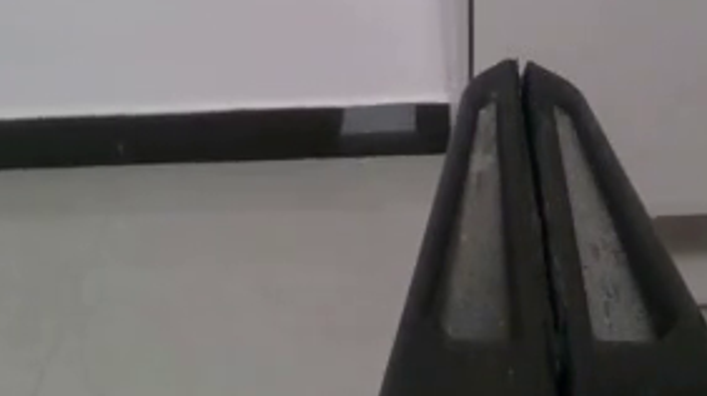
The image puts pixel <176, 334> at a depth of 31.3 in.
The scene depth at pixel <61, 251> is 34.4 in.
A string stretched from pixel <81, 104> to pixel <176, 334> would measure 11.3 in.
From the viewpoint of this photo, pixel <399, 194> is 35.0 in away.
